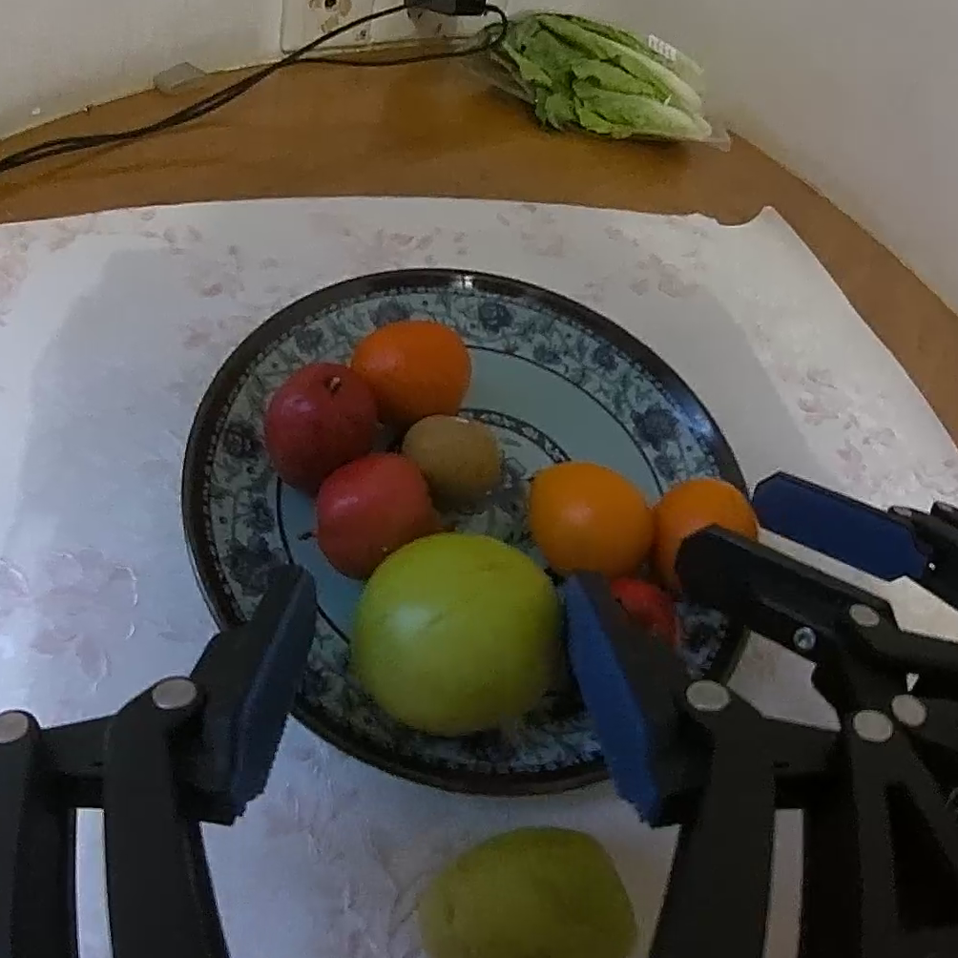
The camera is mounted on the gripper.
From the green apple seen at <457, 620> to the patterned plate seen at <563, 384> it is 5.0 inches.
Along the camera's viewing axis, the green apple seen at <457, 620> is 4.2 inches out.
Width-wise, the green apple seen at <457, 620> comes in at 1.6 inches.
